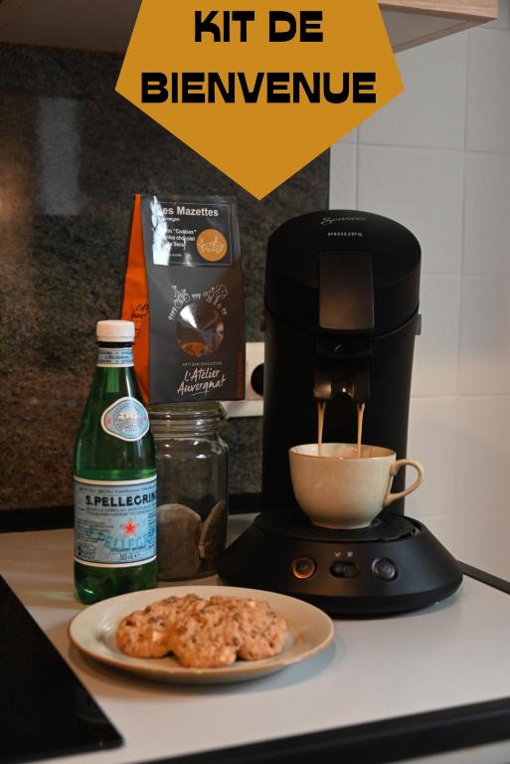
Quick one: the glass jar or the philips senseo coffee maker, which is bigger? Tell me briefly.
The philips senseo coffee maker.

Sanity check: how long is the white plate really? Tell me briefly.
That's around 20 centimeters.

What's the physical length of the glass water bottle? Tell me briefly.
That's around 22 centimeters.

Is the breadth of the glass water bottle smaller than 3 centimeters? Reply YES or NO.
NO

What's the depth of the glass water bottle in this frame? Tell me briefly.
About 123 centimeters from the camera.

